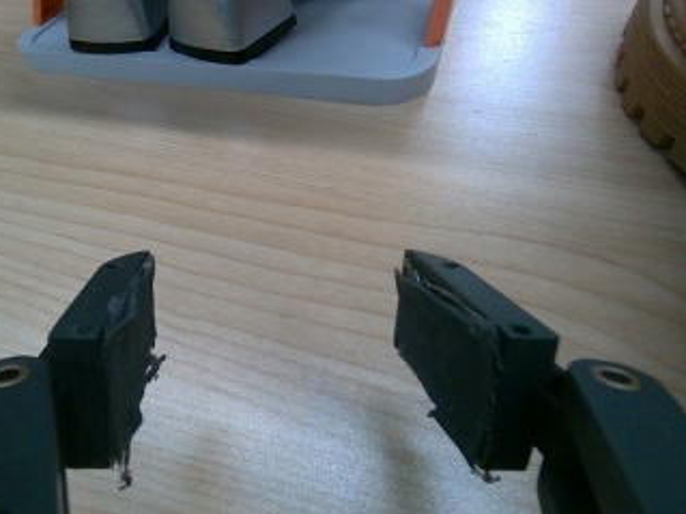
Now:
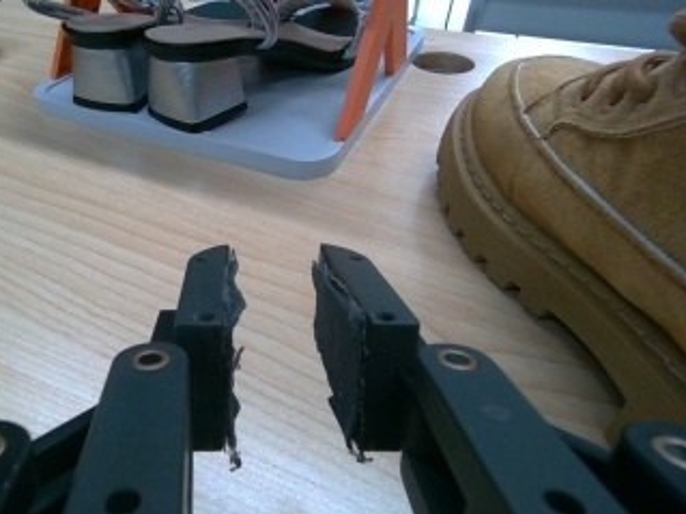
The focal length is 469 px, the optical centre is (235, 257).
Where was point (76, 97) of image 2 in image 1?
[74, 42]
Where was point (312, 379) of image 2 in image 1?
hidden
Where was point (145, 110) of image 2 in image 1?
[165, 44]
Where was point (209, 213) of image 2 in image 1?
[288, 166]
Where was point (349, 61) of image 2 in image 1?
out of view
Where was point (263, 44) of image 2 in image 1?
out of view
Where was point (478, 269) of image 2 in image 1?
[685, 190]
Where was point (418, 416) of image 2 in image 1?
on the gripper
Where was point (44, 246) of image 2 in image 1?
[82, 241]
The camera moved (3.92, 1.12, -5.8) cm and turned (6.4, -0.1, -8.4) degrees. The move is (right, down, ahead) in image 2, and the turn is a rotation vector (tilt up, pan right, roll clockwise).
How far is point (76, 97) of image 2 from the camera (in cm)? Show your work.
Match in image 1: (74, 42)
Lens distortion: small
With the camera's turn undone = (74, 42) rotated by (-6.4, 0.1, 8.4) degrees = (110, 83)
Shift in x = 110 − 76 = 34 px
Pixels from centre = 110 − 235 = -125 px
Depth = (focal length × move right − pixels from centre × move ahead) ÷ shift = (469 × 3.92 − (-125) × (-5.8)) ÷ 34 = (1838.48 − 725) ÷ 34 = 1113.48 ÷ 34 = 32.7 cm
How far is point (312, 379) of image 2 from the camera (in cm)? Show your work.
Match in image 1: hidden, so can't triangulate
Depth by eye ≈ 17.5 cm
